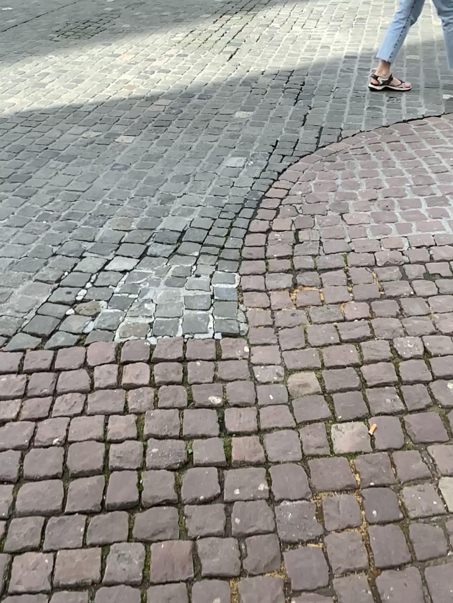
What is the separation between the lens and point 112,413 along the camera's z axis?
205 cm

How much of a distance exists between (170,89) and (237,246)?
2037 mm

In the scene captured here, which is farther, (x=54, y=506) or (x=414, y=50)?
(x=414, y=50)

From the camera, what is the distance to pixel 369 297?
2452 millimetres

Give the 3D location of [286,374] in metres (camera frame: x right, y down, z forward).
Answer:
(0.19, 0.23, 2.16)

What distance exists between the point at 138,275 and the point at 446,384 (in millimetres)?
1203

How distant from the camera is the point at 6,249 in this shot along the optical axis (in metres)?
2.83

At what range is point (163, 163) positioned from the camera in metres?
3.49

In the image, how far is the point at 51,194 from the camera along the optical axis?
10.6 ft

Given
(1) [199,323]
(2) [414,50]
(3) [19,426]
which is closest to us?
(3) [19,426]

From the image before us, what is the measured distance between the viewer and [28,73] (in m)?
4.87

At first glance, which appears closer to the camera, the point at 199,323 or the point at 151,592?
the point at 151,592

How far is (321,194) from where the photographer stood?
10.3 ft

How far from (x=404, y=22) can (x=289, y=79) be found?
814 mm

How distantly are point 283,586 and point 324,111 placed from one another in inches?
120

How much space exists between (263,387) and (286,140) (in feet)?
6.43

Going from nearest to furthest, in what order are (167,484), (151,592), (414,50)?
(151,592) < (167,484) < (414,50)

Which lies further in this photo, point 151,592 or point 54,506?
point 54,506

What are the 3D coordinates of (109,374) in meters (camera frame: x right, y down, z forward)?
(-0.37, 0.23, 2.19)

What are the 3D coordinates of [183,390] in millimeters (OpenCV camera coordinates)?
(-133, 273, 2120)

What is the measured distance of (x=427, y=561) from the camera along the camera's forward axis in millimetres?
1604

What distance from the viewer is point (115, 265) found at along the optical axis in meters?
2.70

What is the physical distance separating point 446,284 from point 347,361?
56cm
